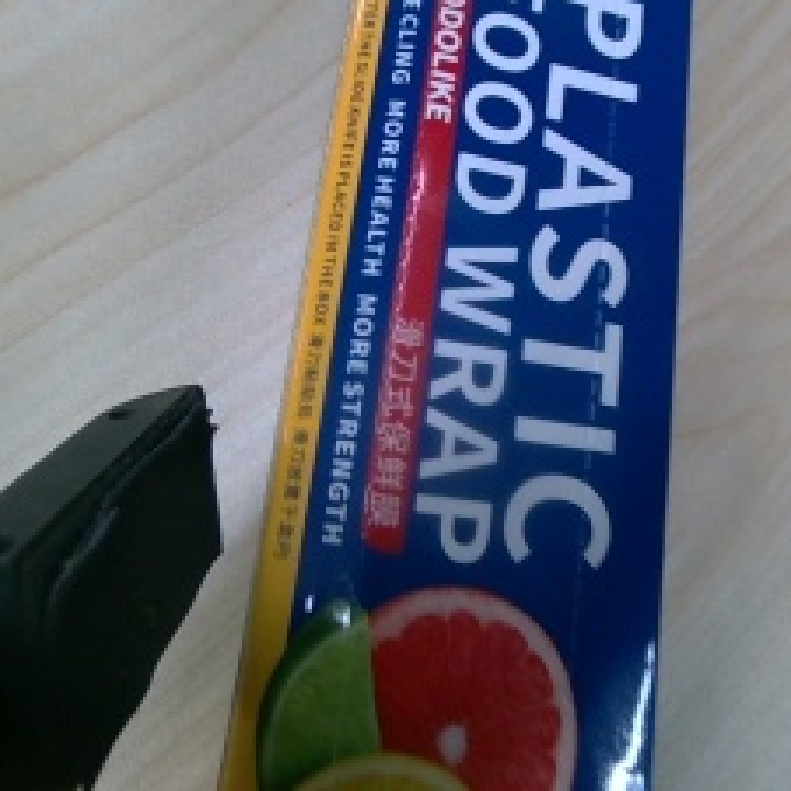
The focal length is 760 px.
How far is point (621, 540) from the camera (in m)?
0.097
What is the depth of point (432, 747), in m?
0.086
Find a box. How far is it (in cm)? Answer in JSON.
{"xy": [446, 670], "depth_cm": 8.9}
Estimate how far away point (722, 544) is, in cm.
15.6
